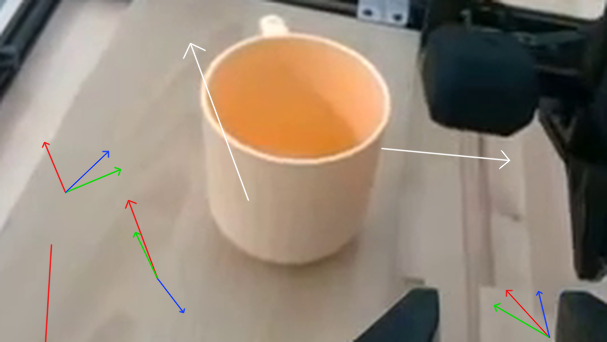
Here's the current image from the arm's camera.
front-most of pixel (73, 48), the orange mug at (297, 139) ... the orange mug at (297, 139)
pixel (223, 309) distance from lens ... 14.5 in
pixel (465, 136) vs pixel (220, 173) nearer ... pixel (220, 173)
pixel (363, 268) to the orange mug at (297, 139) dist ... 3.0 in
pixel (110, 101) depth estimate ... 18.1 in
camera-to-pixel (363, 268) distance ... 15.4 in
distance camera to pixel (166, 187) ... 16.5 in
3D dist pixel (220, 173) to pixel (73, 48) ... 15.8 in
